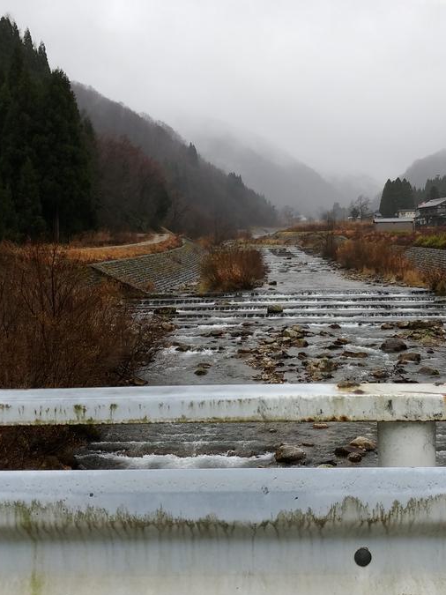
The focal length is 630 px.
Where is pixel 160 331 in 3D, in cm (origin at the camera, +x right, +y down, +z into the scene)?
(-139, 76, 1430)

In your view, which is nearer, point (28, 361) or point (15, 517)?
point (15, 517)

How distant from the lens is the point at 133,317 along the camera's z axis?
1355cm

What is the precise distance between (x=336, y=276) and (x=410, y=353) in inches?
771

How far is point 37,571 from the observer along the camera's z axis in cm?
140

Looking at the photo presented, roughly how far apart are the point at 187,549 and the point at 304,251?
5856cm

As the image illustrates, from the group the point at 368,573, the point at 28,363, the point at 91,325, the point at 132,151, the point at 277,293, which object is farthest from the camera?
the point at 132,151

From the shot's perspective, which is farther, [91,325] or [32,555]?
[91,325]

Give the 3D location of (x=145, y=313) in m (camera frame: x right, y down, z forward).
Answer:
(-2.15, 0.43, 17.83)

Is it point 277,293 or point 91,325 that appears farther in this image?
point 277,293

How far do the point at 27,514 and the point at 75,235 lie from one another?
37119 millimetres

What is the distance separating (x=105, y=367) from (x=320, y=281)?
20.4 m

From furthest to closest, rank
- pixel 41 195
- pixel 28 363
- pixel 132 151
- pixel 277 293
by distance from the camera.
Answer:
pixel 132 151 > pixel 41 195 > pixel 277 293 > pixel 28 363

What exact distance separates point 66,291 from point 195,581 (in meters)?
8.10

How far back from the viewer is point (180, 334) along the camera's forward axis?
15.1 m

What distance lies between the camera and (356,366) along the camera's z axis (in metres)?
11.4

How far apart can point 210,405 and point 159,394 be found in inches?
6.0

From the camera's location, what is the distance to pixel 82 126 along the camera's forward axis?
47.5m

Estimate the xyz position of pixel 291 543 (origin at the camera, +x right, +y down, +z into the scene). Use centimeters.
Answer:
(15, 52, 136)

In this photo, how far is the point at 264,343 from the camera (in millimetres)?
13707

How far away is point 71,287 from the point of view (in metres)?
9.29

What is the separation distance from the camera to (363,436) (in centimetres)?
709

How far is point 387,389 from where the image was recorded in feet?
5.45
